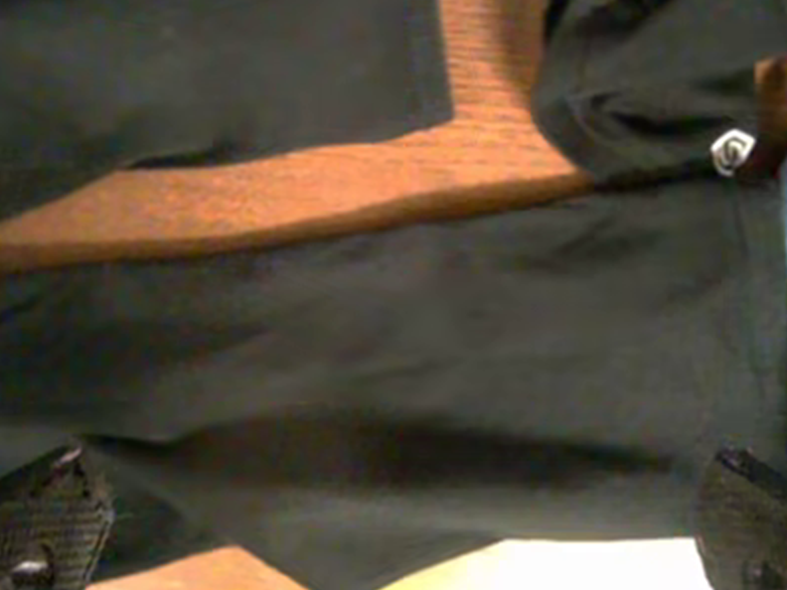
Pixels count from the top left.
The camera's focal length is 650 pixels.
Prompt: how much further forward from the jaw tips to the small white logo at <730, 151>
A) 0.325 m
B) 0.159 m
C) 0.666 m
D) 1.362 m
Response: B

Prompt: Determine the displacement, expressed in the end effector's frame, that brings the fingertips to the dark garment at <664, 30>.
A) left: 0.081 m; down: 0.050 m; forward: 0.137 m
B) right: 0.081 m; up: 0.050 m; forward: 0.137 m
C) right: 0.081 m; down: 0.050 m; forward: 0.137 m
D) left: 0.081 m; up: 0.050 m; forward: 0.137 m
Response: B

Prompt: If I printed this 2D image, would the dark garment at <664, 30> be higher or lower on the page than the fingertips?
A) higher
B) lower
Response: A

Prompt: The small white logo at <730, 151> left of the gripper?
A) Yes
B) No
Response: B

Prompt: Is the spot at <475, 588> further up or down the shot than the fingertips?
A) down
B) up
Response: A

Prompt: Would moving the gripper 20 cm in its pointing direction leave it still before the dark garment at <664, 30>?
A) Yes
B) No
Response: B

